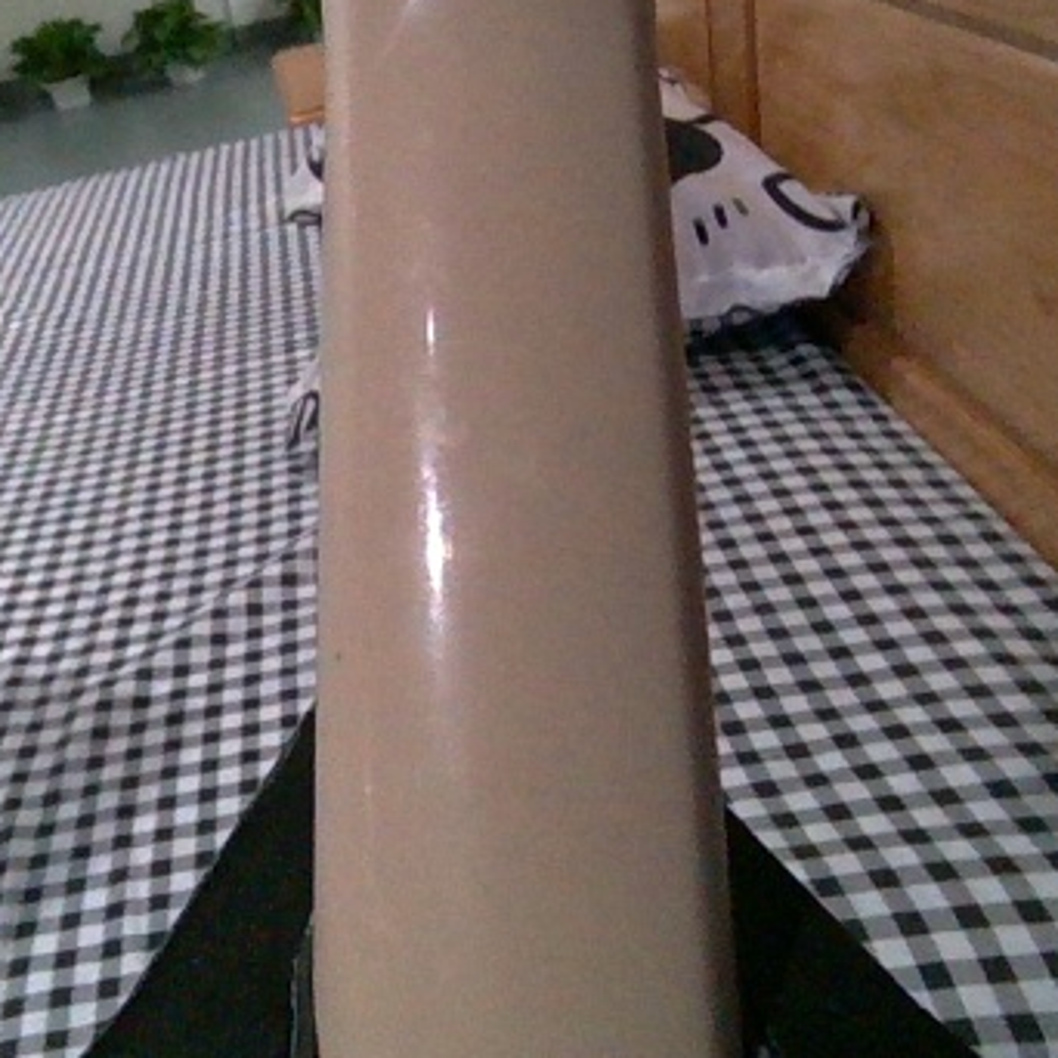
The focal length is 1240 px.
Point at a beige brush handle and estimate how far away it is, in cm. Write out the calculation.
Position in the image: (515, 474)
Opposite edges: (324, 443), (689, 433)
Size in pixels = √((689 − 324)² + (443 − 433)²) = 365 px
True size ≈ 2.4 cm
Distance from the camera = focal length × true size / size in pixels = 1240 × 2.4 / 365 = 8.2 cm
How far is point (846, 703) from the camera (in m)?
0.56
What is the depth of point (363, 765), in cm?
7.3
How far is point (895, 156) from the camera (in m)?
0.69
